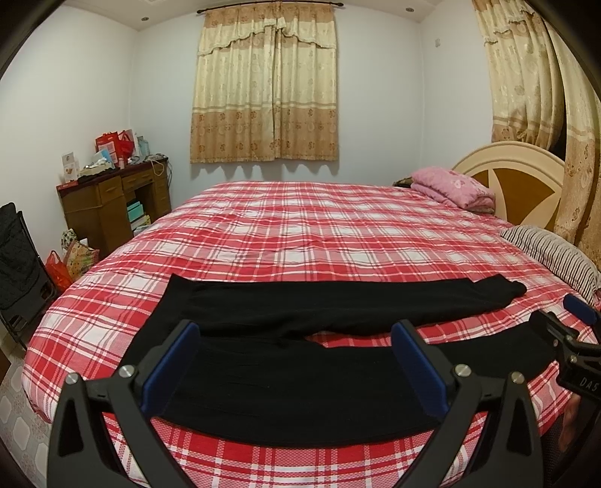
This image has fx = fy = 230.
Can you tell how far the cluttered wooden desk seen at (113,195) is from the camera?
(A) 1.33 m
(B) 0.75 m
(A)
Can you tell how far the folded pink blanket seen at (455,188) is from the camera?
(A) 0.53 m
(B) 1.09 m
(B)
Can you tell how far the red plaid bed seen at (301,225) is from the camera?
(A) 0.33 m
(B) 0.72 m
(C) 1.59 m
(D) 0.15 m
(B)
Can you tell how far the spot at pixel (449,119) is from the camera?
(A) 1.46 m
(B) 0.84 m
(A)
Can you tell how far the spot at pixel (294,290) is from the camera?
(A) 0.25 m
(B) 0.69 m
(C) 0.42 m
(D) 0.15 m
(C)
